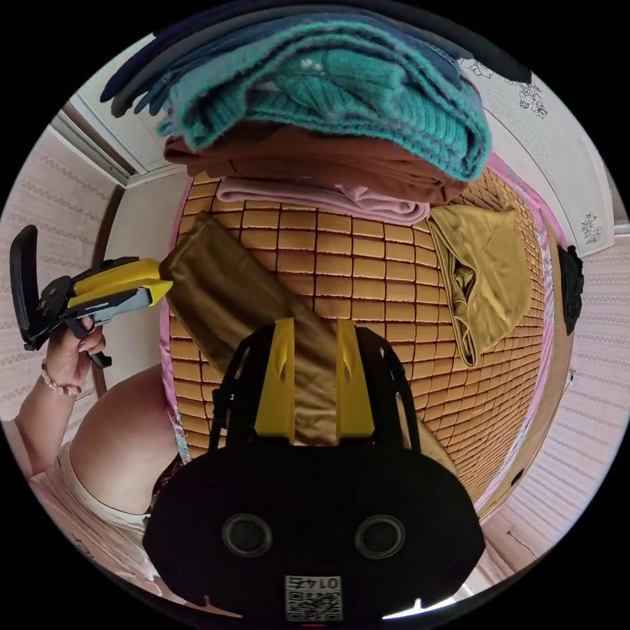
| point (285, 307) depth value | 24.2 centimeters |
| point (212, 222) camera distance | 20.5 centimeters |
